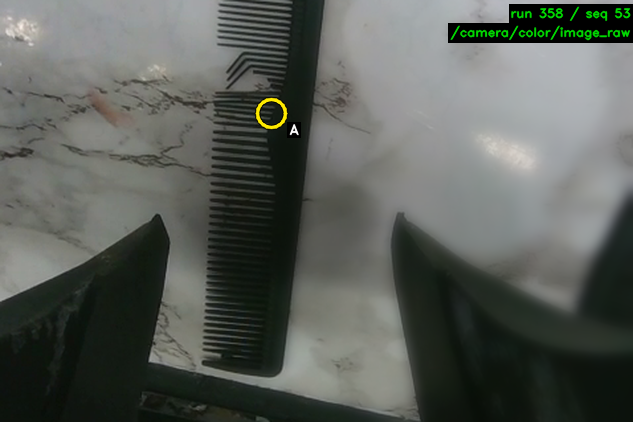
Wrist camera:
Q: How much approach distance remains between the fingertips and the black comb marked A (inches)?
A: 1.1 inches
